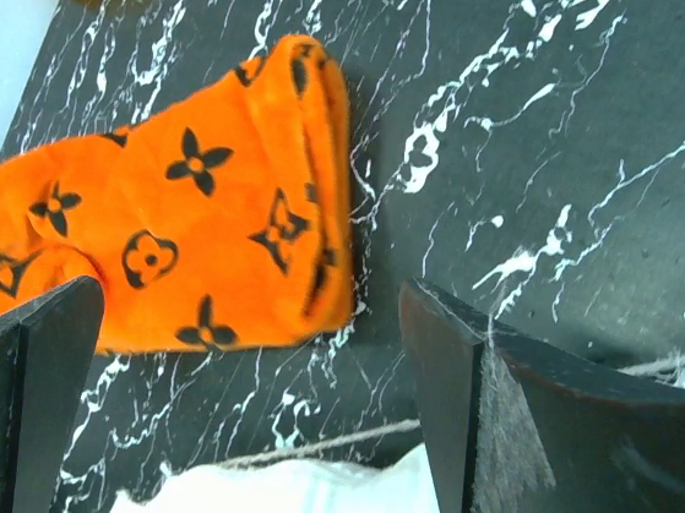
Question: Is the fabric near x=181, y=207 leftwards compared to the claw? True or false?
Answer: true

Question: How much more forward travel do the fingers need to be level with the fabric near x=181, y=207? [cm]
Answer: Close to 16.9 centimetres.

